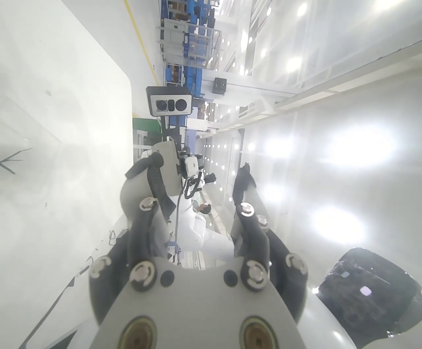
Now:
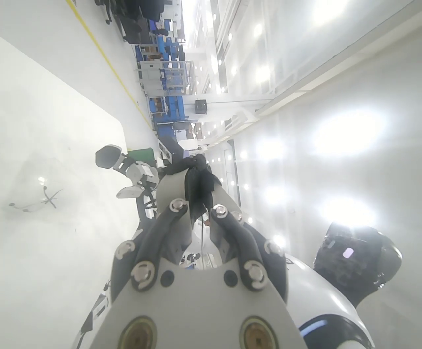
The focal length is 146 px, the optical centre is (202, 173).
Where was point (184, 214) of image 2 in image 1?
moved
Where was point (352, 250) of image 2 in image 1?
[369, 290]
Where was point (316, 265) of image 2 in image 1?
[321, 293]
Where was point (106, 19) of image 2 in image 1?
out of view
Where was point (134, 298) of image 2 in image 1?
on the gripper
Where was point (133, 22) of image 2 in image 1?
out of view
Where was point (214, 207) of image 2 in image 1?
moved
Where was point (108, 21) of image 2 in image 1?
out of view
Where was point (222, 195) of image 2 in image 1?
moved
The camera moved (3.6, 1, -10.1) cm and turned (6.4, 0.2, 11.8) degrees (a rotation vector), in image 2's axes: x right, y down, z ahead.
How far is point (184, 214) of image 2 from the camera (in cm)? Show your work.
In image 1: it moved, so can't triangulate
Depth by eye ≈ 8.9 cm
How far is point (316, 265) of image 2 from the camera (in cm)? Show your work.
In image 1: (321, 293)
Lens distortion: small
With the camera's turn undone = (321, 293) rotated by (-6.4, -0.2, -11.8) degrees = (357, 292)
Parallax in x = 357 − 316 = 41 px
Pixels from centre = 357 − 202 = 155 px
Depth = (focal length × move right − pixels from centre × move ahead) / parallax = (146 × 3.6 − 155 × (-10.1)) / 41 = (525.6 − (-1565.5)) / 41 = 2091.1 / 41 = 51.0 cm
